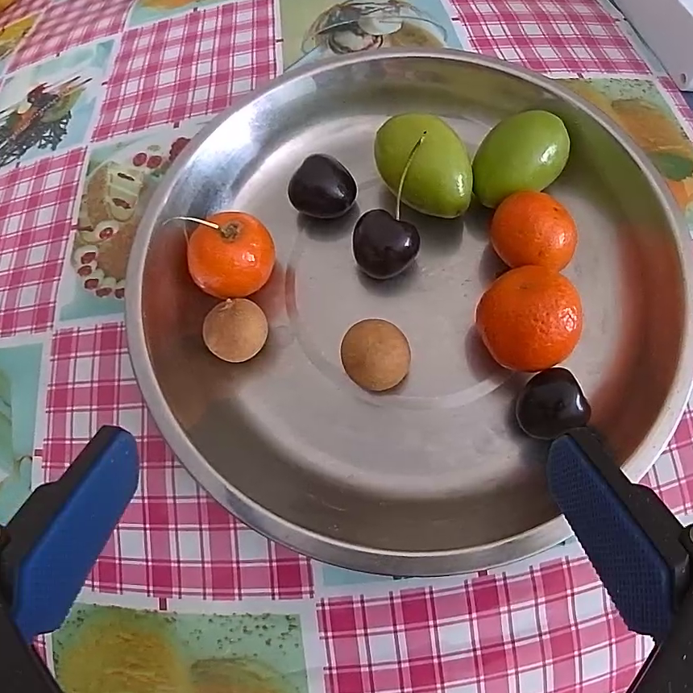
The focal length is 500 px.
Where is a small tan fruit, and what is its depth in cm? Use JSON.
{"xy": [234, 329], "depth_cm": 19.1}
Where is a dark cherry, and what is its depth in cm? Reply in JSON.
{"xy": [323, 191], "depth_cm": 21.8}
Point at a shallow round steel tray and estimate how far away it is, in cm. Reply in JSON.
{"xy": [421, 478], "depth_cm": 17.5}
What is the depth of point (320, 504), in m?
0.162
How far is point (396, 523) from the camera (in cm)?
15.5
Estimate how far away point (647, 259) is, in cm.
18.6
